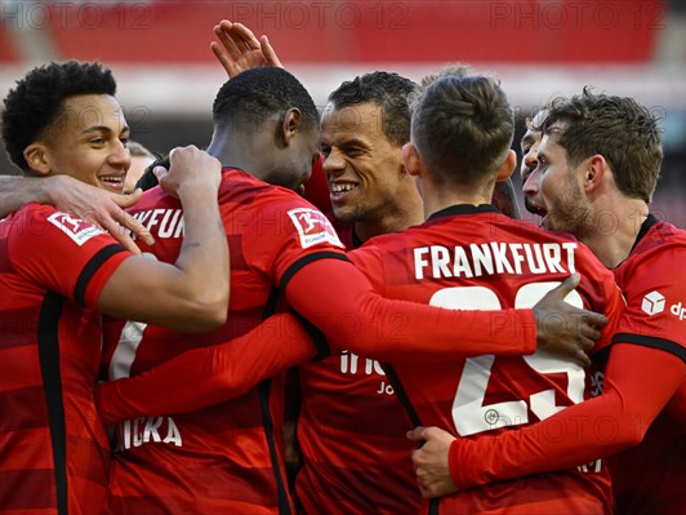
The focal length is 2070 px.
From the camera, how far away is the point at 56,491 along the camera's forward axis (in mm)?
6714

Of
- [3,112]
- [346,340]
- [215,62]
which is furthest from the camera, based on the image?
[215,62]

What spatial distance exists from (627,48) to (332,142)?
31.8m

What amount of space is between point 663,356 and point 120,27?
114ft

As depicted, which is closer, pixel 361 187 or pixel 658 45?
pixel 361 187

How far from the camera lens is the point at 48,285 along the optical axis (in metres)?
6.77

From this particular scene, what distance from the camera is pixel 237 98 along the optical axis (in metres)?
7.85

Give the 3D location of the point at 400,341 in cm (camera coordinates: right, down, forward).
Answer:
(18, 26, 638)

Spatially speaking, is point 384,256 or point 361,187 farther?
point 361,187

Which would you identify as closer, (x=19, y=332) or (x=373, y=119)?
(x=19, y=332)

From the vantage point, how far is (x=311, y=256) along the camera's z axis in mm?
6728

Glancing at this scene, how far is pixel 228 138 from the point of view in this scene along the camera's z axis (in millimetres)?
7789

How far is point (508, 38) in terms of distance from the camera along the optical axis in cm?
4113

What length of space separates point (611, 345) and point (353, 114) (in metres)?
3.06

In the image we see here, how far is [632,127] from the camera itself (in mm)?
8101

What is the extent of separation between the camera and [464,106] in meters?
6.88

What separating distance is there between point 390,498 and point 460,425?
1.64 m

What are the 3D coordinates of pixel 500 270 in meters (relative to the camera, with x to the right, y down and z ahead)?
(0.51, 0.04, 6.70)

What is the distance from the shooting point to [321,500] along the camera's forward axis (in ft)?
27.4

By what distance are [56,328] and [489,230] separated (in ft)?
4.82

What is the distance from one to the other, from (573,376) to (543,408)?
0.18 meters

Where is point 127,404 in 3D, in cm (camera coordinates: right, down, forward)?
(-72, 49, 688)

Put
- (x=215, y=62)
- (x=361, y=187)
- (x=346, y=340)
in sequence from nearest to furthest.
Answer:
(x=346, y=340) < (x=361, y=187) < (x=215, y=62)
